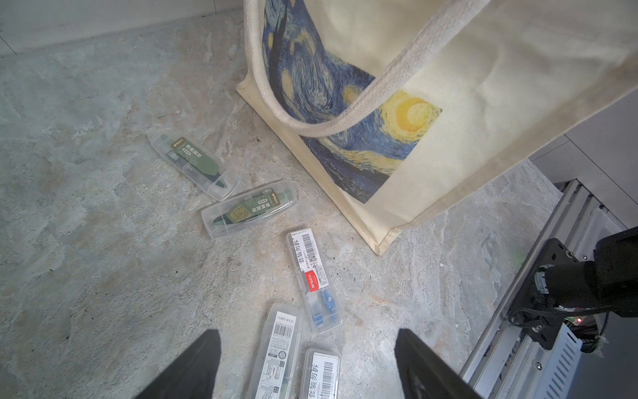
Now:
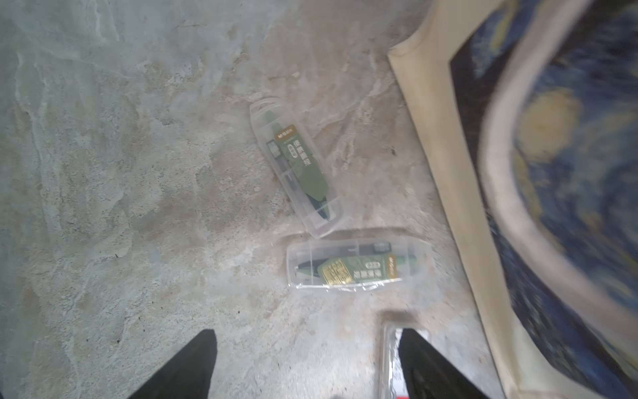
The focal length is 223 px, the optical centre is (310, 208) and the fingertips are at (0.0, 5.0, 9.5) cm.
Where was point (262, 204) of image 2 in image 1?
[175, 194]
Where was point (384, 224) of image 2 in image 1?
[266, 181]
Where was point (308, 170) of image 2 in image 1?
[201, 159]
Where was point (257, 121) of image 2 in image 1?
[155, 143]
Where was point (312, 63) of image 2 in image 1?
[187, 103]
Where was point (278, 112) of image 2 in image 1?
[170, 133]
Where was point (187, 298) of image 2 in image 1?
[128, 278]
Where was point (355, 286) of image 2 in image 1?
[256, 217]
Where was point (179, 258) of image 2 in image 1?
[113, 251]
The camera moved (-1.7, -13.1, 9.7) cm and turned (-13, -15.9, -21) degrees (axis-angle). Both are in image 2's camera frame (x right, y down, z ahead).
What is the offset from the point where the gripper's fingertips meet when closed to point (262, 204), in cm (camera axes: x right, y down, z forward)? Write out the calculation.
Match in image 1: (175, 194)
Lens distortion: small
Without the rotation = (175, 194) rotated by (13, 15.9, 21) degrees = (264, 112)
Shift in y = 112 - 204 = -92 px
Pixels from centre = 112 - 208 = -96 px
Depth = (focal length × move down - pixels from centre × move ahead) / shift = (223 × (-13.1) - (-96) × 9.7) / (-92) = (-2921.3 - (-931.2)) / (-92) = -1990.1 / (-92) = 21.6 cm
Right of the camera = (x - centre x) × depth / focal length = (262 - 310) × 21.6 / 223 = -4.6 cm
Down from the camera = (y - centre y) × depth / focal length = (204 - 208) × 21.6 / 223 = -0.4 cm
Offset = (right, down, depth) - fingertips = (-4.6, -0.4, 21.6) - (0.0, 5.0, 9.5) = (-4.6, -5.4, 12.1) cm
Would the fingertips close on that exact spot? no
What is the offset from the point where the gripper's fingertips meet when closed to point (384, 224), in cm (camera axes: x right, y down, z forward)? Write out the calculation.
Match in image 1: (266, 181)
Lens distortion: small
Without the rotation = (266, 181) rotated by (13, 15.9, 21) degrees = (349, 125)
Shift in y = 125 - 224 = -99 px
Pixels from centre = 125 - 208 = -83 px
Depth = (focal length × move down - pixels from centre × move ahead) / shift = (223 × (-13.1) - (-83) × 9.7) / (-99) = (-2921.3 - (-805.1)) / (-99) = -2116.2 / (-99) = 21.4 cm
Right of the camera = (x - centre x) × depth / focal length = (384 - 310) × 21.4 / 223 = 7.1 cm
Down from the camera = (y - centre y) × depth / focal length = (224 - 208) × 21.4 / 223 = 1.5 cm
Offset = (right, down, depth) - fingertips = (7.1, 1.5, 21.4) - (0.0, 5.0, 9.5) = (7.1, -3.5, 11.9) cm
Would the fingertips close on that exact spot? no
